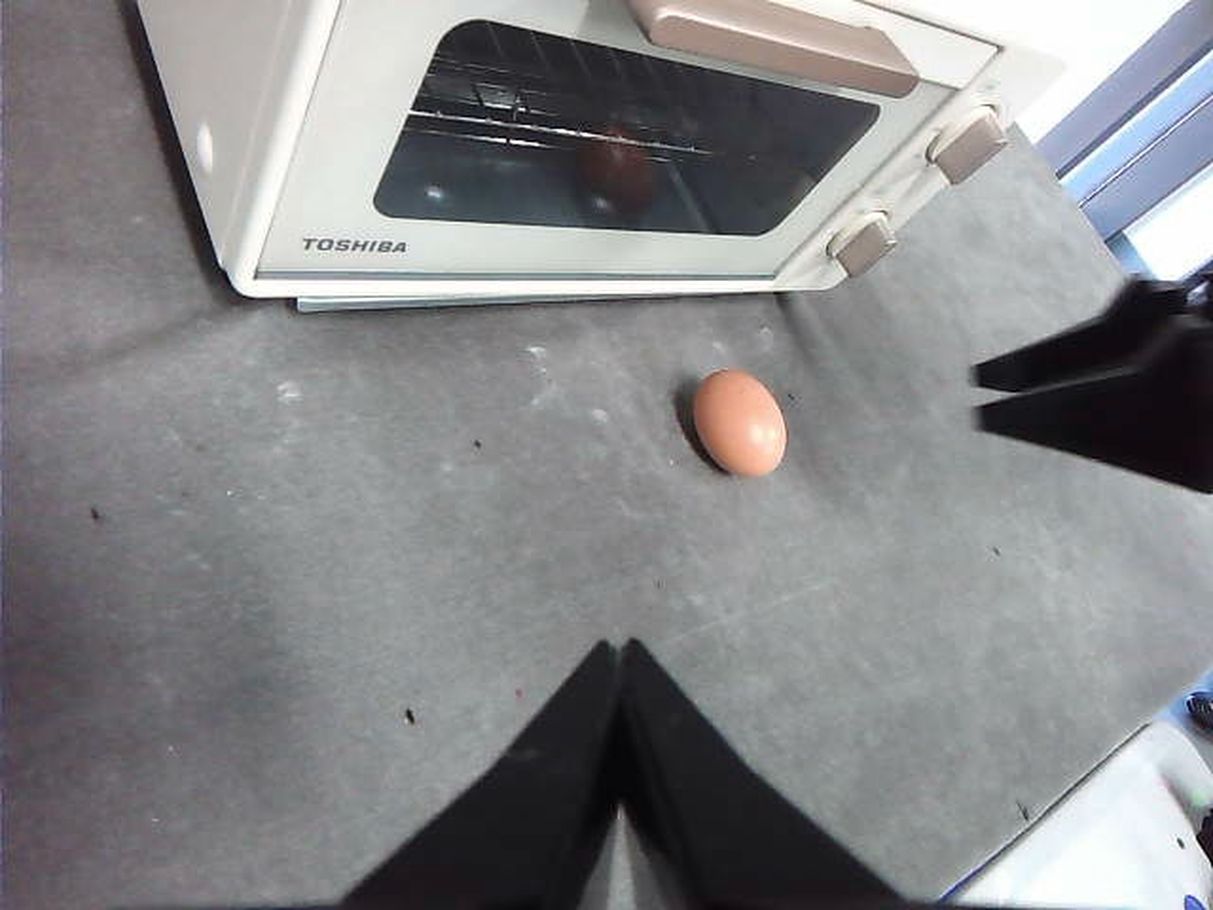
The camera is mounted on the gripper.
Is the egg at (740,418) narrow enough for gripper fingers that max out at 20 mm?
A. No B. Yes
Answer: A. No
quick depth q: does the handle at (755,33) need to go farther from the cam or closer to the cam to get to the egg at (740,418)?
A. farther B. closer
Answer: A. farther
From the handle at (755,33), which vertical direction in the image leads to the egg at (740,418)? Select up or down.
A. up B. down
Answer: B. down
